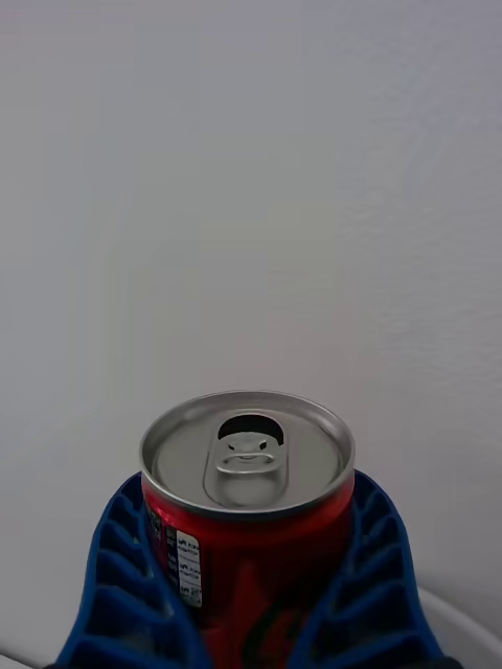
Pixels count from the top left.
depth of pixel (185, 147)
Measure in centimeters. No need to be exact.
22 cm.
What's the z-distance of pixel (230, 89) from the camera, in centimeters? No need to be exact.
21 cm.
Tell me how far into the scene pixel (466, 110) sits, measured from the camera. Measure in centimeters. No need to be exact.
18 cm.
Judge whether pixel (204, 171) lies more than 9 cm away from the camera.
Yep.
